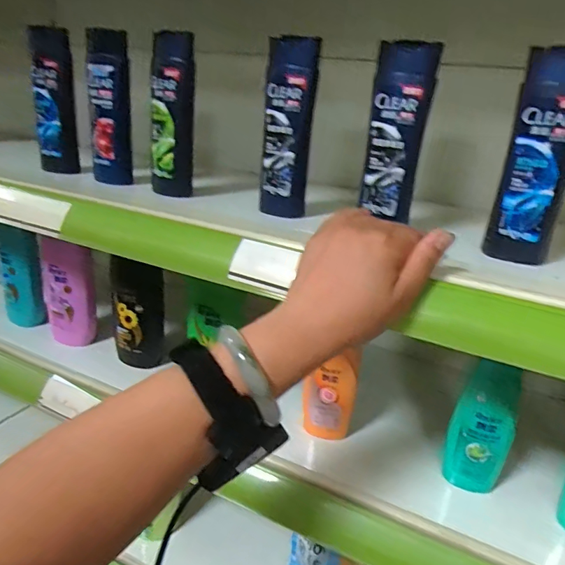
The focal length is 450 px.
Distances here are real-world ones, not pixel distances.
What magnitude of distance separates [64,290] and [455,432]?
528mm

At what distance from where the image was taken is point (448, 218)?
58.5 cm

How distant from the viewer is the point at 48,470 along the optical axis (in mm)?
244

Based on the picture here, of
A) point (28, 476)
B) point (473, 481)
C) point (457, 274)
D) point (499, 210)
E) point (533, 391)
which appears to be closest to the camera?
point (28, 476)

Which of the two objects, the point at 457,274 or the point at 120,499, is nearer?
the point at 120,499

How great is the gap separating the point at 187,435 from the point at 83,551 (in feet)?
0.253

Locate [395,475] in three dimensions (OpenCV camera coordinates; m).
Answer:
(0.126, 0.216, 0.506)

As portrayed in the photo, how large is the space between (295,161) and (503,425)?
33.5 centimetres

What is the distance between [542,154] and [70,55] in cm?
59.5

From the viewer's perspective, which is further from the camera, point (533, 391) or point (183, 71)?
point (533, 391)

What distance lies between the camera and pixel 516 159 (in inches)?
14.91

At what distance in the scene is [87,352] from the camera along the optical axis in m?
0.691

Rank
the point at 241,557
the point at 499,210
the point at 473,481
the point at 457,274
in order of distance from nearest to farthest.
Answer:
the point at 457,274
the point at 499,210
the point at 473,481
the point at 241,557

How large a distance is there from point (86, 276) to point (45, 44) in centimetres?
30.5

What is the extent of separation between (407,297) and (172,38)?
38.5 cm

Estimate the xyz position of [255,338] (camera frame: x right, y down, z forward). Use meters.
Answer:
(-0.018, 0.038, 0.306)

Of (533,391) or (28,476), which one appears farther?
(533,391)

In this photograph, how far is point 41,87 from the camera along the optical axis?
59.2 cm

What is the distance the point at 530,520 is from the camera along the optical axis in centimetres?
49.1

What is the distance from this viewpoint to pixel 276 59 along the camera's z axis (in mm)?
446

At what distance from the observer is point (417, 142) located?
1.368 ft

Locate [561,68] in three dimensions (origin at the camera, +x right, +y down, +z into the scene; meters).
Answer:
(0.224, -0.172, 0.365)

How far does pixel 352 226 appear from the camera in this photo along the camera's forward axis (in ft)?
1.113
